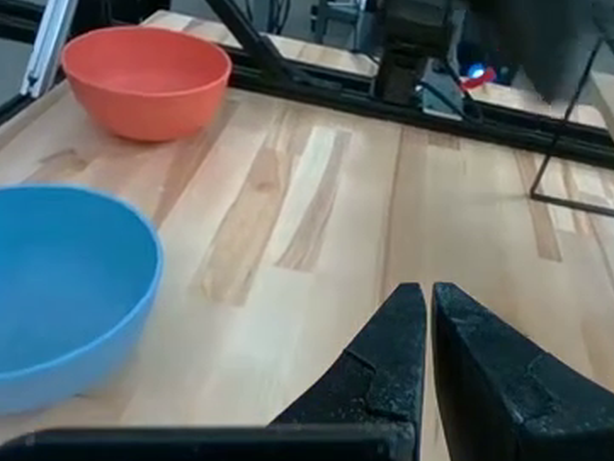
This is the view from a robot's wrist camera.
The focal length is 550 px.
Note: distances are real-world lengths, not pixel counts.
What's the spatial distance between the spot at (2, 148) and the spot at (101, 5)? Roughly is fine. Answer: Around 22 centimeters
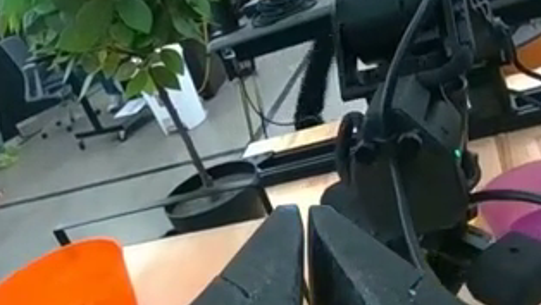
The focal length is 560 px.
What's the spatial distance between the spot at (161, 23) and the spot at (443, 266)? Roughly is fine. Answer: Around 32 centimeters
